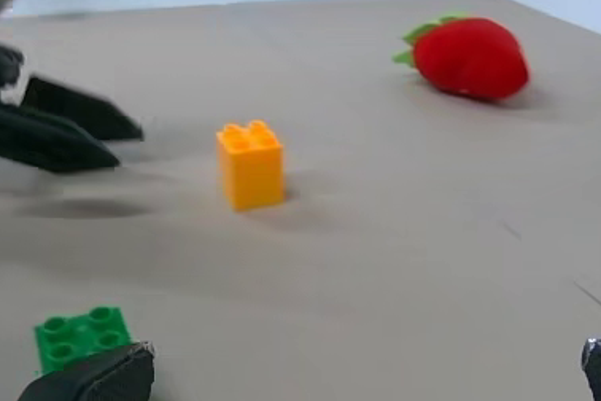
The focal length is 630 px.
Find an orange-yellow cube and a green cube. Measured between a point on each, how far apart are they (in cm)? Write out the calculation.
Orange-yellow cube: pixel (248, 150), depth ≈ 34.1 cm
Green cube: pixel (65, 341), depth ≈ 21.1 cm
Gap across the image ≈ 10.6 cm
Depth gap = 34.1 - 21.1 = 13.0 cm
Distance = √(gap across the image² + depth gap²) = √(10.6² + 13.0²) = 16.8 cm
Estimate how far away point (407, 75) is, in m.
0.547
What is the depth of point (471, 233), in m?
0.341
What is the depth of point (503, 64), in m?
0.502
